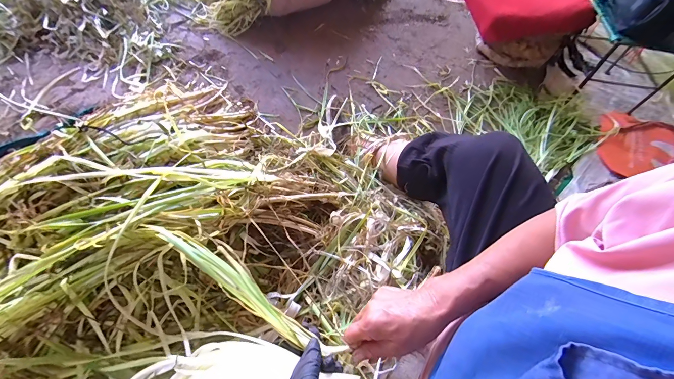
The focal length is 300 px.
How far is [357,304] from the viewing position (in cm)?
51.2

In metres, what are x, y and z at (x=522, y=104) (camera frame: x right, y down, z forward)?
(0.642, -0.294, 1.049)

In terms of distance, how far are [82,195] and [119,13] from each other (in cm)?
96.2

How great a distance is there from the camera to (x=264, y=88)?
3.379 feet

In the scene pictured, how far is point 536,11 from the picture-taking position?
3.444ft

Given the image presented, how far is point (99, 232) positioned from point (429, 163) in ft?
1.93

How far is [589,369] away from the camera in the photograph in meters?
0.17

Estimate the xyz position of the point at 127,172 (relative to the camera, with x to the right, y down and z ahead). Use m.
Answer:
(-0.358, -0.030, 0.515)

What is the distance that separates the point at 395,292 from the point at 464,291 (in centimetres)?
8.5

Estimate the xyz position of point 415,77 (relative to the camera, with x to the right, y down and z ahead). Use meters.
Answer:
(0.290, -0.413, 1.116)

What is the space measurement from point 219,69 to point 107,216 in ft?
2.43

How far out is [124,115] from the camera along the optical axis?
0.59m

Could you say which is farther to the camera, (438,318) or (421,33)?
(421,33)

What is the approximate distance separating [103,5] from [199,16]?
1.055 feet

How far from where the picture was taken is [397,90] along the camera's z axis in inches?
42.02

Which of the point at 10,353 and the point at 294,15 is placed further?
the point at 294,15

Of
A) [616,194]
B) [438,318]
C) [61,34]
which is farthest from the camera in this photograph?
[61,34]

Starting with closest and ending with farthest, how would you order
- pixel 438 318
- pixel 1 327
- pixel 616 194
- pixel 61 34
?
pixel 616 194 < pixel 438 318 < pixel 1 327 < pixel 61 34

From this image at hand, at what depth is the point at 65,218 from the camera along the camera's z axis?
18.84 inches

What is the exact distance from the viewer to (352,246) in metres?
0.59

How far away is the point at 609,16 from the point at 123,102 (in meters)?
1.42

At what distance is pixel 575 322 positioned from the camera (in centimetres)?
19.6
